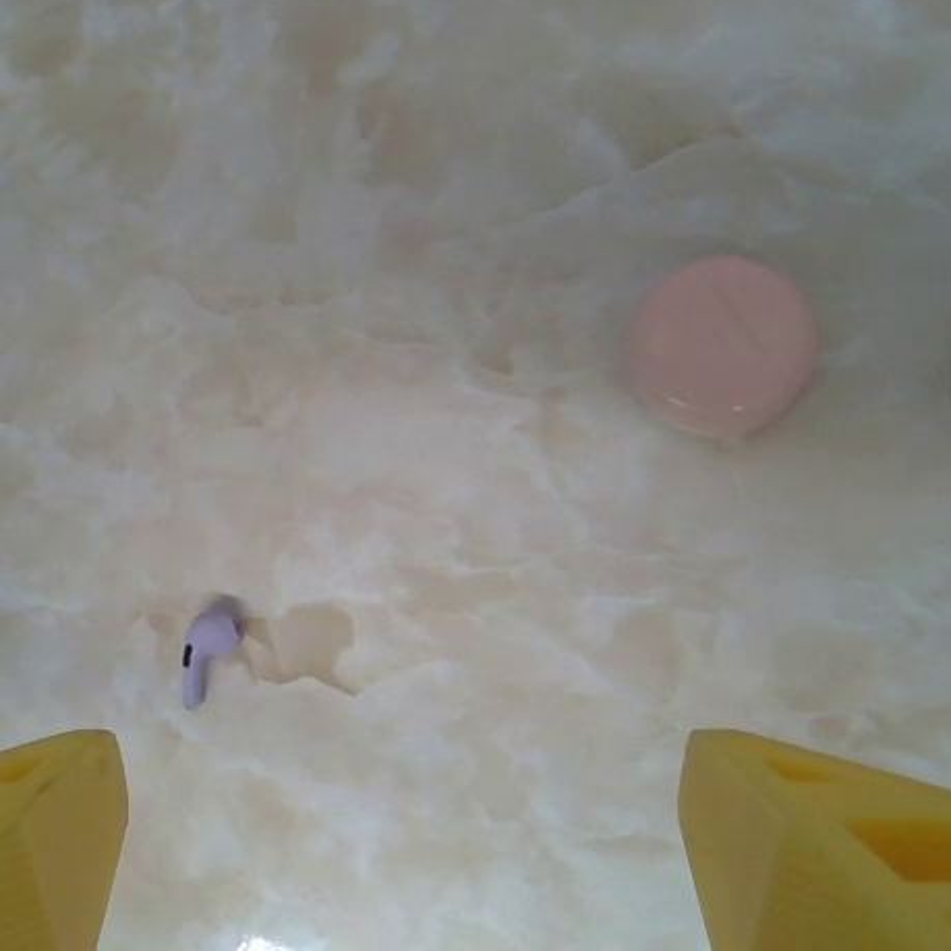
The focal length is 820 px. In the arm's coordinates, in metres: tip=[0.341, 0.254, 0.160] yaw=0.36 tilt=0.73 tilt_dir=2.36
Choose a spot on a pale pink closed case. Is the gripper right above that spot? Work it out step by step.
Pale pink closed case: at (719, 342)
Where the gripper would land: (583, 684)
Gap right in the image: about 0.043 m
Gap up in the image: about 0.089 m
Image right, in the arm's axes = (cos(yaw), sin(yaw)) = (cos(0.36), sin(0.36)) = (0.936, 0.352)
Image up, in the arm's axes = (-sin(yaw), cos(yaw)) = (-0.352, 0.936)
Move = gap right * image right + gap up * image up = 0.043 * (0.936, 0.352) + 0.089 * (-0.352, 0.936) = (0.009, 0.098) m
New position = tip + move = (0.341, 0.254) + (0.009, 0.098) = (0.350, 0.352) m
Length of the move = sqrt(0.009^2 + 0.098^2) = 0.098 m
Lined up (within 0.02 m)? 0.098 >= 0.02, so no
